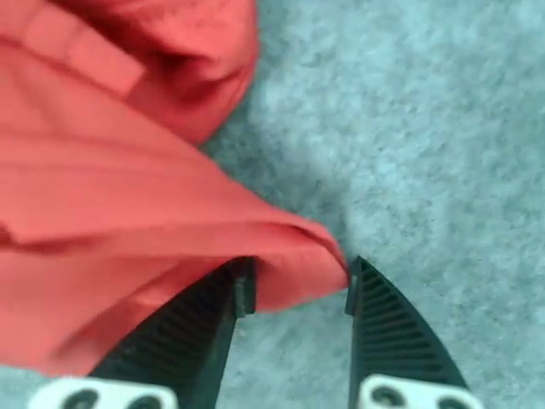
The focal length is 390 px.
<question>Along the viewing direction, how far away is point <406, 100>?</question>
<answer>approximately 11.7 cm</answer>
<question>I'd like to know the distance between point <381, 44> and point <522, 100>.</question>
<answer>approximately 4.8 cm</answer>
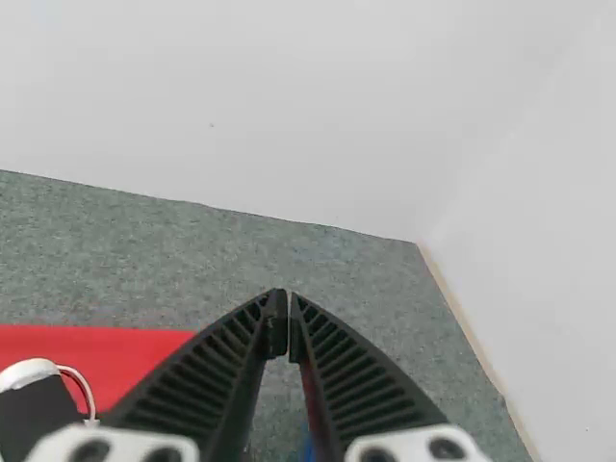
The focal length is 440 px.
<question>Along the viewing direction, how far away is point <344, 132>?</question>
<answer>approximately 60.6 cm</answer>
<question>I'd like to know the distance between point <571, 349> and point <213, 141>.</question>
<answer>approximately 51.9 cm</answer>
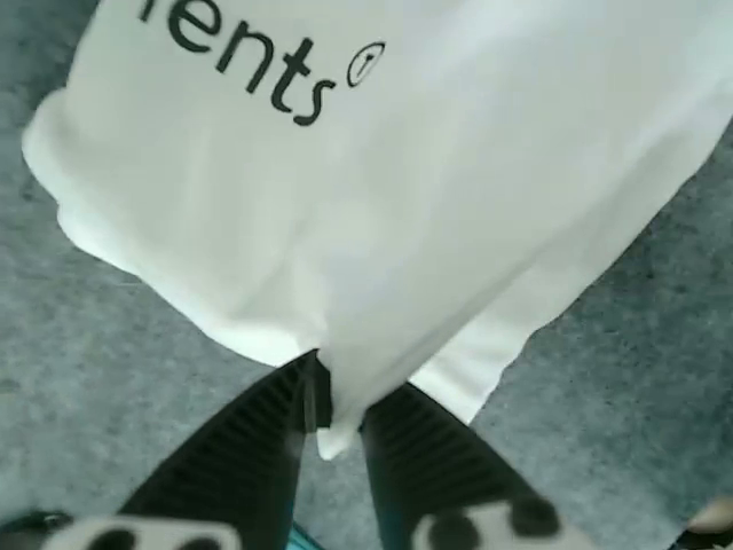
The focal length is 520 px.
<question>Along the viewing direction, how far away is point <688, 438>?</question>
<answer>approximately 19.2 cm</answer>
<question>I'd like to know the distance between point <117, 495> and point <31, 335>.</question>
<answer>approximately 7.3 cm</answer>
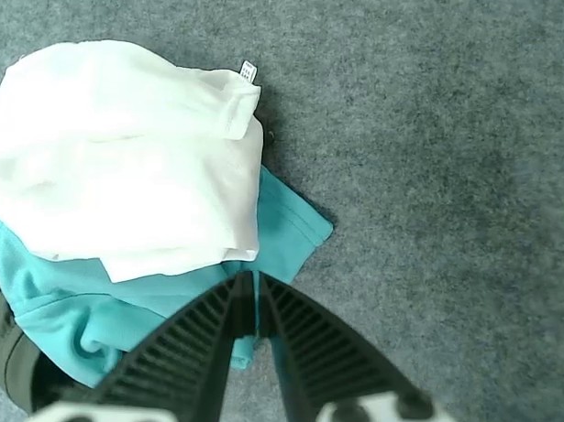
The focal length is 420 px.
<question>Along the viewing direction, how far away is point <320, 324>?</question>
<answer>approximately 10.7 cm</answer>
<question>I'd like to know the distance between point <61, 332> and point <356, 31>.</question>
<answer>approximately 24.4 cm</answer>
